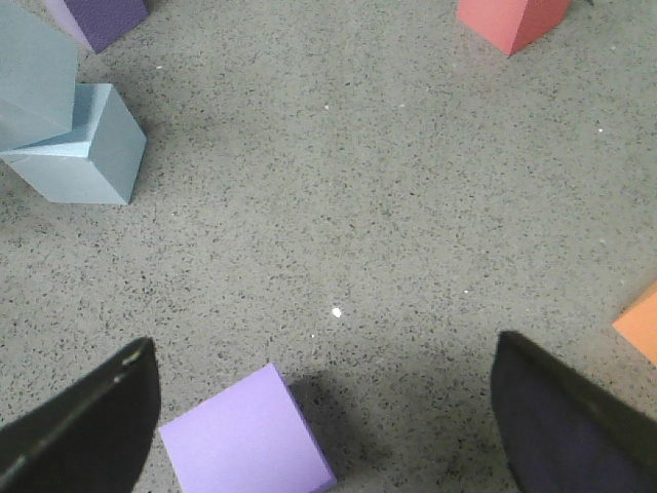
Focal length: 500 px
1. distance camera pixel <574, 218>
13.4 inches.
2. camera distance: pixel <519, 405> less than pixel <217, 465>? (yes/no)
Yes.
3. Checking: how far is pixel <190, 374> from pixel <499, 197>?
9.3 inches.
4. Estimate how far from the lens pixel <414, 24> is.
17.1 inches.
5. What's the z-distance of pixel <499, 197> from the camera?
13.9 inches.
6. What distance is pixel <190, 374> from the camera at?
12.2 inches.
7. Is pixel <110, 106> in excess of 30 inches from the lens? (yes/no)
No.
